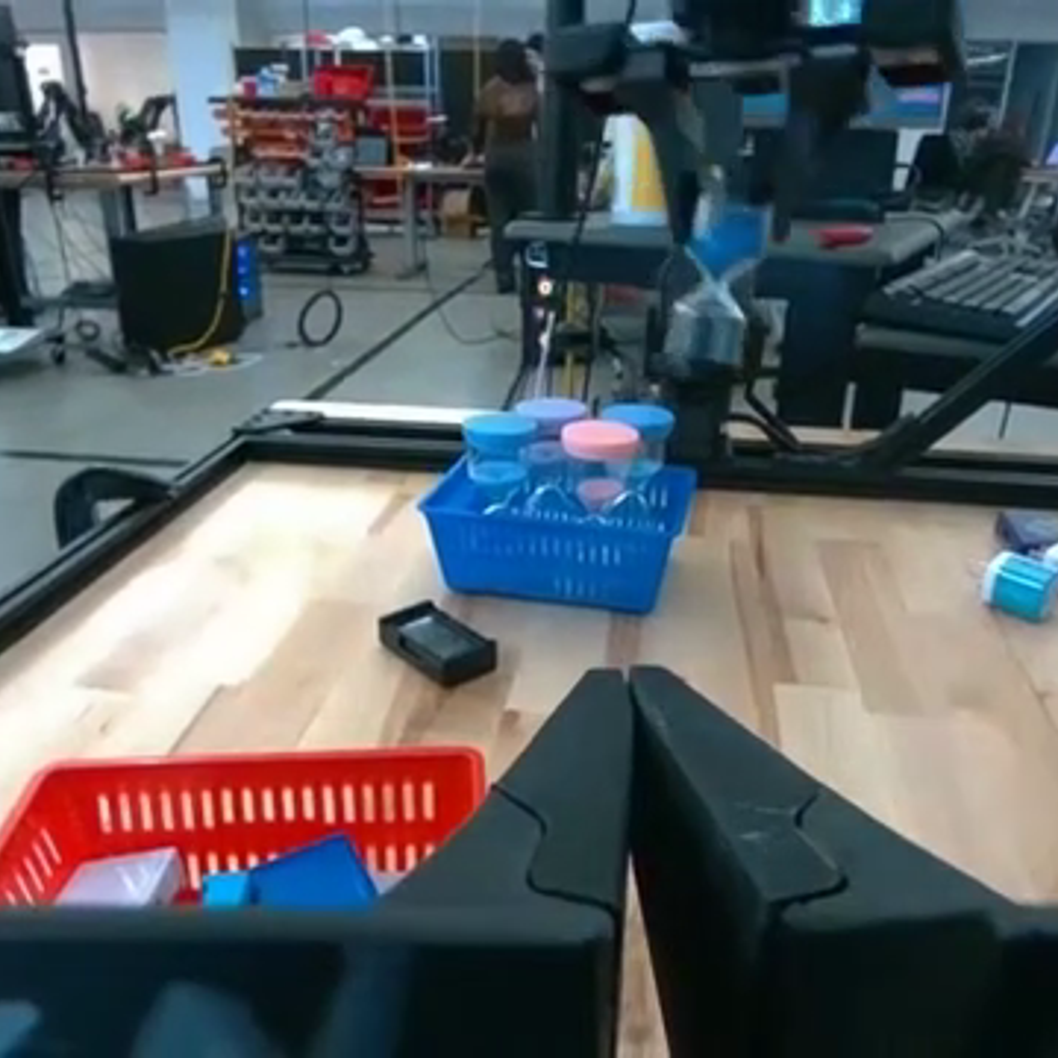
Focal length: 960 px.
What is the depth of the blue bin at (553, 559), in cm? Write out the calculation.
True size ≈ 13.9 cm
Edges: (429, 534), (670, 541)
Apparent size = √((670 - 429)² + (541 - 534)²) = 241 px
Distance from the camera = focal length · true size / apparent size = 960 · 13.9 / 241 = 55.4 cm
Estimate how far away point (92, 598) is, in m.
0.560
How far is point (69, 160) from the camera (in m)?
4.129
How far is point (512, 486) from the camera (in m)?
0.554
